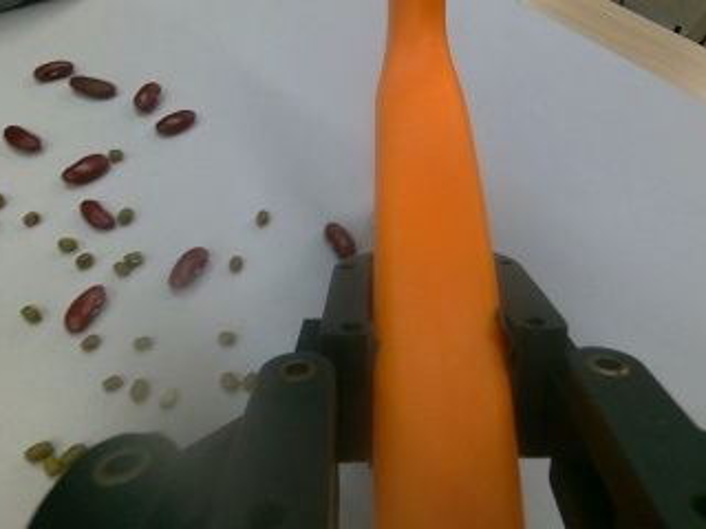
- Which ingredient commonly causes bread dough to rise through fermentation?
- Yeast.
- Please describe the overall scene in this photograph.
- Dark red beans and small green seeds are scattered over a pale surface, mostly towards the left. In the foreground, a dark gripper holds a long orange object between its jaws. A strip of light wood-coloured material is visible in the upper right corner.
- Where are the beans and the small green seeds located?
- They are scattered on a pale, flat surface.
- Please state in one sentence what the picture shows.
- The picture shows a dark gripper grasping an orange object above a pale surface strewn with red beans and small green seeds.
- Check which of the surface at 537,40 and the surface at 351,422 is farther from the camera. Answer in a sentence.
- The surface at 537,40 is deeper.
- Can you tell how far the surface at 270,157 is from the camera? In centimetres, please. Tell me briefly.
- Depth: 18.9 cm.
